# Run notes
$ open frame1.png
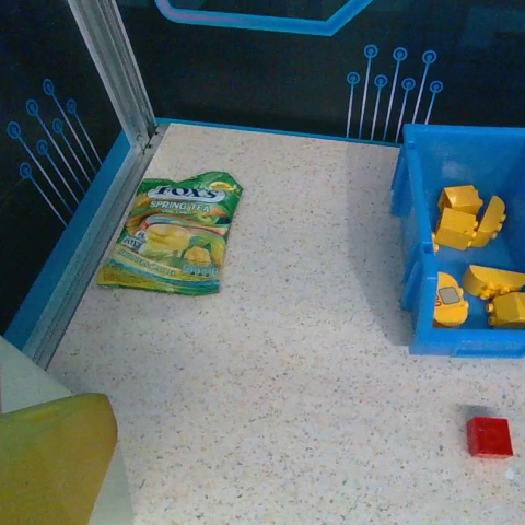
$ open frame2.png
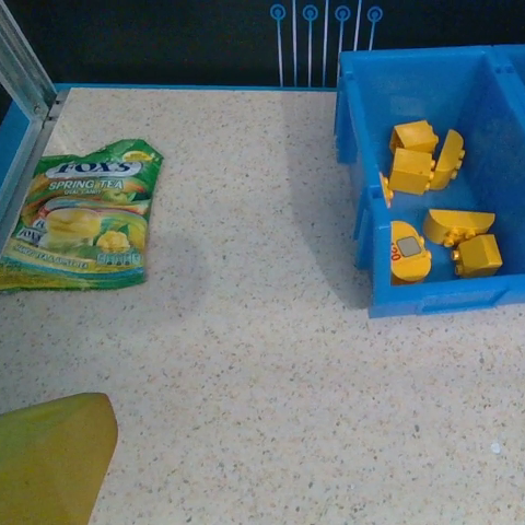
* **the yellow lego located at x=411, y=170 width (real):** 1.7 inches
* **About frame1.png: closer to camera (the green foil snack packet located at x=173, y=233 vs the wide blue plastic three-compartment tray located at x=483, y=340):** The wide blue plastic three-compartment tray
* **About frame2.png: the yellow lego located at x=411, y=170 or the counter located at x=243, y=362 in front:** The counter
